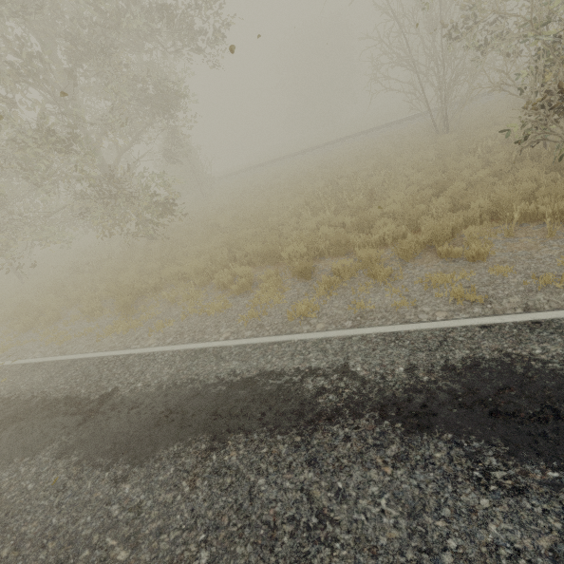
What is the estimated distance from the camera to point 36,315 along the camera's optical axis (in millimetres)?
11059

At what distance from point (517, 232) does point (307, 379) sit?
554 centimetres

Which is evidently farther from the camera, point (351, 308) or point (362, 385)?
point (351, 308)

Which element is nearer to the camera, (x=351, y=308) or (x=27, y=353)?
(x=351, y=308)

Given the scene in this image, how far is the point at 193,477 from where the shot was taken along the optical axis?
134 inches

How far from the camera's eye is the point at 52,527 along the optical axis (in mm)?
3410

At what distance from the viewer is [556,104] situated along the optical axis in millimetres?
5180

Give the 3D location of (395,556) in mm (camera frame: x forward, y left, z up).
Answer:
(2253, -863, -2086)

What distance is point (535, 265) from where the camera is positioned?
201 inches

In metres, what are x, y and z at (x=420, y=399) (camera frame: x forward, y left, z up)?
(3.36, -1.56, -1.32)

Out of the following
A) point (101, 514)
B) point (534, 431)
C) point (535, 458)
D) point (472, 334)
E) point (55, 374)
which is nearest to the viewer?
point (535, 458)

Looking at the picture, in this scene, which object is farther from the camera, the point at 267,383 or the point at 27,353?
the point at 27,353

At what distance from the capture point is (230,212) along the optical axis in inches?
636

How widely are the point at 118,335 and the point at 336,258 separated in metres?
5.96

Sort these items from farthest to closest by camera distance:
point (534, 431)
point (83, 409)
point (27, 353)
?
point (27, 353) → point (83, 409) → point (534, 431)

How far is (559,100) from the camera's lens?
5916 mm

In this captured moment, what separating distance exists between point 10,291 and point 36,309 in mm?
6865

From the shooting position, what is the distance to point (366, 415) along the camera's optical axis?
340 cm

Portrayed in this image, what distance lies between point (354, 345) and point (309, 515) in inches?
92.1

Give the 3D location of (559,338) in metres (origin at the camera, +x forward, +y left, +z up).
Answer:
(3.51, -3.31, -0.67)

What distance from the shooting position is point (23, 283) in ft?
55.7
